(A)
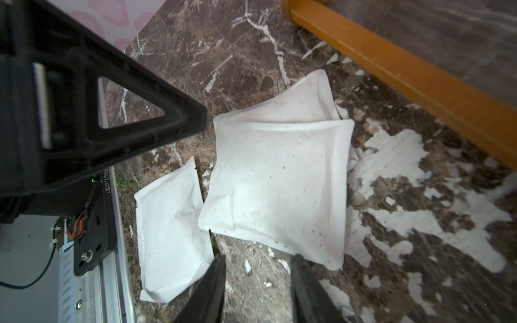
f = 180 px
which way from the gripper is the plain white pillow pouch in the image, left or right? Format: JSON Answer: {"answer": "left"}
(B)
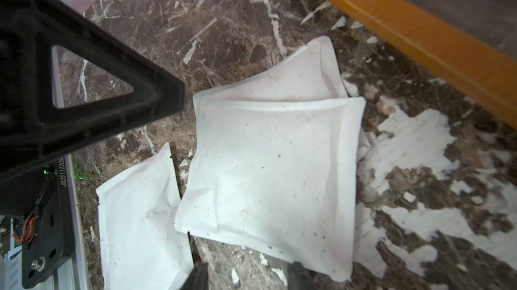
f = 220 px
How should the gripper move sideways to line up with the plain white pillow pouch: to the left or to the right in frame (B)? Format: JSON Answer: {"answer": "left"}
